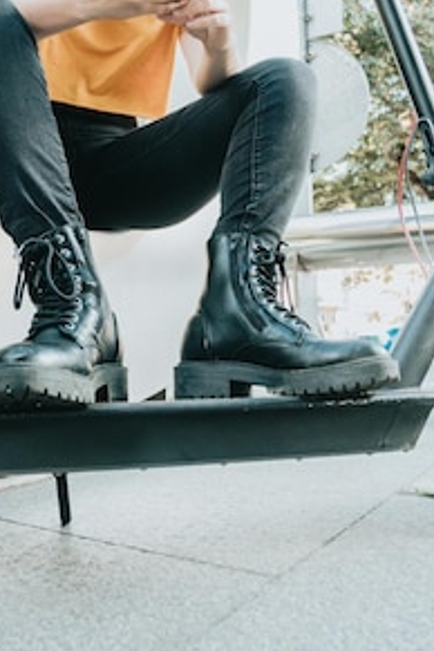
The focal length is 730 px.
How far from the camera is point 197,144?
1.16 metres

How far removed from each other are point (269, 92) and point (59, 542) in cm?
73

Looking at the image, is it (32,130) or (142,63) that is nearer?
(32,130)

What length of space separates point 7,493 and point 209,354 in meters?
0.64

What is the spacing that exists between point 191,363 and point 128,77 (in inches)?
23.2

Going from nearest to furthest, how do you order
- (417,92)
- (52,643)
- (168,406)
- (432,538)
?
1. (52,643)
2. (168,406)
3. (432,538)
4. (417,92)

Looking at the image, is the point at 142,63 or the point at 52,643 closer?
the point at 52,643

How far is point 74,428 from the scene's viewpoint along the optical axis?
34.6 inches

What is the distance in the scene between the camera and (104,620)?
79cm

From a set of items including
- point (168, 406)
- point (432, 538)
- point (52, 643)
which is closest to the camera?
point (52, 643)

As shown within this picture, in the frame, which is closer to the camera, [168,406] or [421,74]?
[168,406]

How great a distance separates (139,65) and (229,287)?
0.54 metres

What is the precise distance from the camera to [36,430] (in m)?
0.87

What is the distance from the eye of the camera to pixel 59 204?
94cm

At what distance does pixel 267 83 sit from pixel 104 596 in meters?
0.73

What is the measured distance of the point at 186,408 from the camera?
918 millimetres

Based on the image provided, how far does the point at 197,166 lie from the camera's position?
118 cm

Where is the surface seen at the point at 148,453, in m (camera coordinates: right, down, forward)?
(-0.08, 0.15, 0.91)

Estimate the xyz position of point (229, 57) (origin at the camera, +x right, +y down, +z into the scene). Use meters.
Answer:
(0.02, -0.45, 1.18)

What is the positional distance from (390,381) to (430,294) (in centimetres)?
35

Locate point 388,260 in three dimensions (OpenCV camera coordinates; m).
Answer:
(0.92, -0.36, 4.02)

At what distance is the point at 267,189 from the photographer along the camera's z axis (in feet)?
3.48

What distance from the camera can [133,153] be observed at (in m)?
1.20
